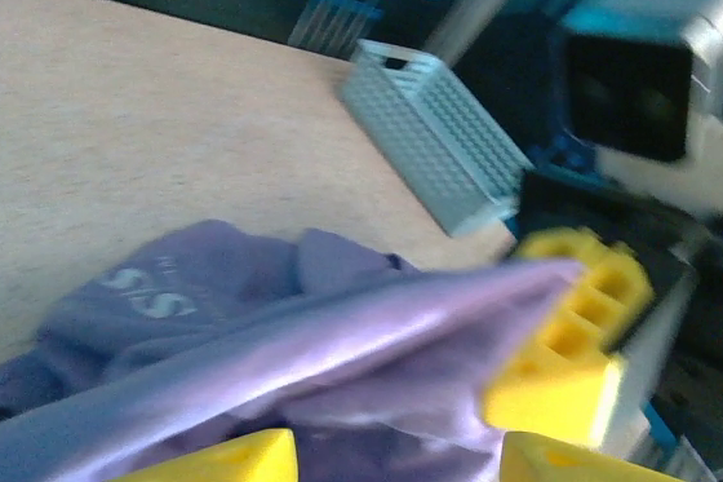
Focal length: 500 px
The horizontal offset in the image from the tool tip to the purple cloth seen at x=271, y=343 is thirty-three millimetres left.
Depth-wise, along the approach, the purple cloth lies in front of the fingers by forty millimetres.
